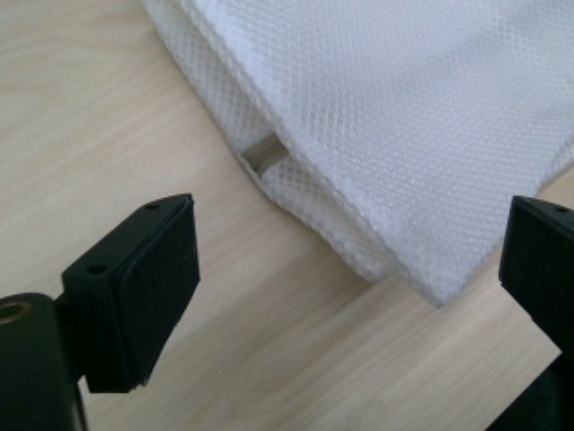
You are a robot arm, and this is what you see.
Locate the cloth and estimate the distance from the camera (inches). Don't guess: give missing if it isn't shown.
=> 427,146, 7 in
How far is the table located at 58,117 from where the picture was taken? Roughly is fine. Don't guess: give missing if it isn't shown.
=> 7 in.
Tell me the distance between the spot at pixel 458,133 and the spot at pixel 97,29. Roughly is fine.
=> About 7 in, straight-line.
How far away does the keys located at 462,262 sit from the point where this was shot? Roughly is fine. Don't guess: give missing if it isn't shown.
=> missing
